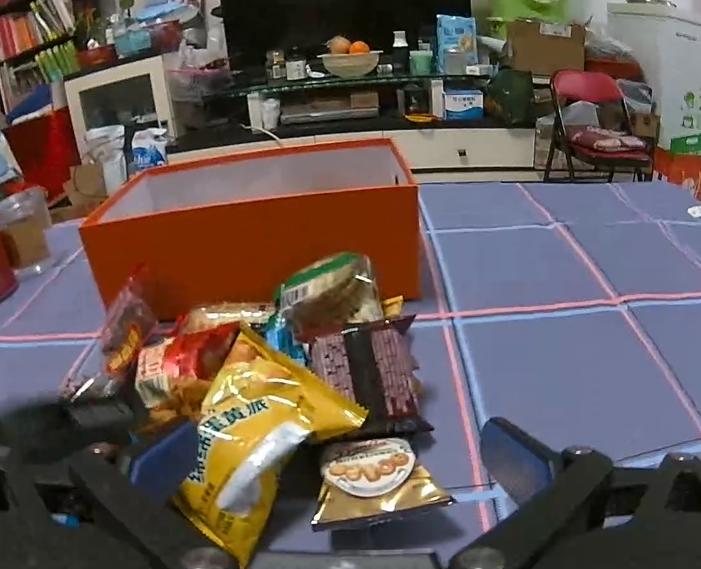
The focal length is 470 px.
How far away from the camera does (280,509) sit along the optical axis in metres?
0.23

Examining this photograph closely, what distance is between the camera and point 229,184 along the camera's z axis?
0.51 m

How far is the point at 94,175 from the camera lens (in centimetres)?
165.2

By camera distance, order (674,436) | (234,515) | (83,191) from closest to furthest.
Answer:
1. (234,515)
2. (674,436)
3. (83,191)

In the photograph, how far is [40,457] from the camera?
5.41 inches

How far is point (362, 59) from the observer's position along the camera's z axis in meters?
1.60

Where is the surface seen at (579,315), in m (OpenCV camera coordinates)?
(0.191, 0.024, 0.362)

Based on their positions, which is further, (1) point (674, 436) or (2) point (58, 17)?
(2) point (58, 17)

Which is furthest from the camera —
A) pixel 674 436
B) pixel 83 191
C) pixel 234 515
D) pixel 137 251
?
pixel 83 191

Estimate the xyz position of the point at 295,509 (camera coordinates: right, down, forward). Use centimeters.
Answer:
(-3.0, 12.1, 23.3)

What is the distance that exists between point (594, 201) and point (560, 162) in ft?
3.81

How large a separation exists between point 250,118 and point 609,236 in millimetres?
1629

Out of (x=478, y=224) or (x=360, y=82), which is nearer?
(x=478, y=224)

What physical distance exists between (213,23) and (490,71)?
1276 millimetres

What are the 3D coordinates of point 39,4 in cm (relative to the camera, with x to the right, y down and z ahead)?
(-147.4, -136.3, 159.4)

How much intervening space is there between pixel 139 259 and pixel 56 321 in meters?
0.15

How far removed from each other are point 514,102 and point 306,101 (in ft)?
2.54

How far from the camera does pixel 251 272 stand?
37.8cm

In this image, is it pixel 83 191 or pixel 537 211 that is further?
pixel 83 191

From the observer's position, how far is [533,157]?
64.54 inches

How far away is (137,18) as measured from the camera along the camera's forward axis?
5.790 ft

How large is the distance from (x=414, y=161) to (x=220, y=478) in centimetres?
158.6

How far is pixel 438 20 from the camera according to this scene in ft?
5.03
